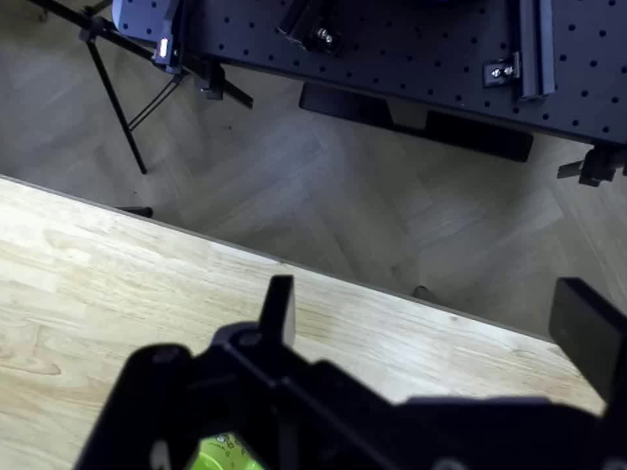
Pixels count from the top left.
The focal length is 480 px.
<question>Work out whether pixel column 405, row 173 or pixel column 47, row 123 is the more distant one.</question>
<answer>pixel column 47, row 123</answer>
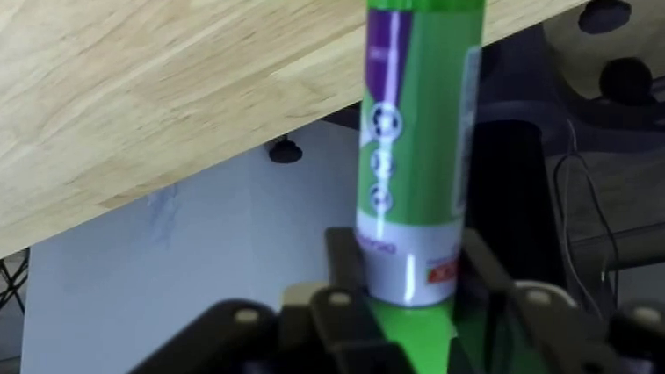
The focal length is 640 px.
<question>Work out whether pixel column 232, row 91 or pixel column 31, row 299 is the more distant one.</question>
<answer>pixel column 31, row 299</answer>
